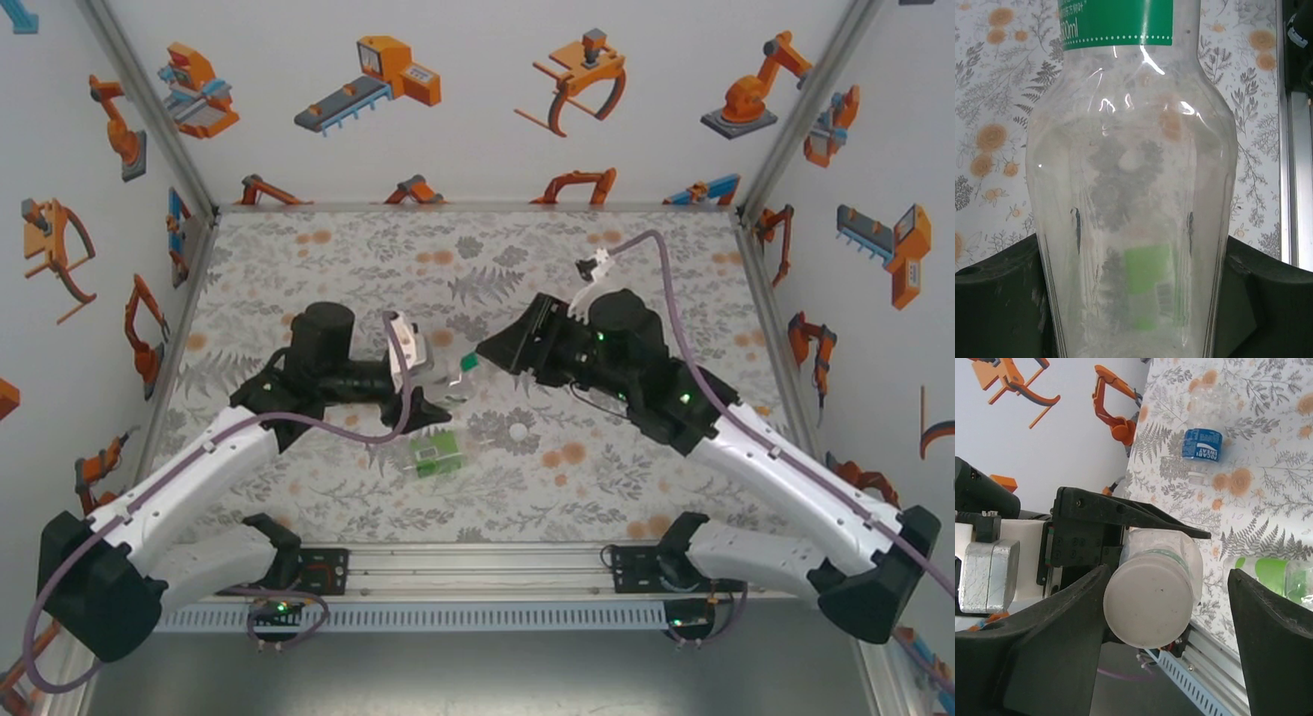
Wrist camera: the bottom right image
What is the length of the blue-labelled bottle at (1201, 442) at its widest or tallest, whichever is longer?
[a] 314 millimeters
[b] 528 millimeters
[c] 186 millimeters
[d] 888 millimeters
c

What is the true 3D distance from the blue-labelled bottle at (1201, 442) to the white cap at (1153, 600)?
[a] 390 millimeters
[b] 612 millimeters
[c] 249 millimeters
a

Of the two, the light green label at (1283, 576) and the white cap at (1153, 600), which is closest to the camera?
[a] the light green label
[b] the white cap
b

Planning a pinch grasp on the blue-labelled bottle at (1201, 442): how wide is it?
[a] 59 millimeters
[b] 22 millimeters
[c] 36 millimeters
a

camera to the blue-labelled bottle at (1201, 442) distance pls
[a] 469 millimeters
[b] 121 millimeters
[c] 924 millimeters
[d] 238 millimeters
a

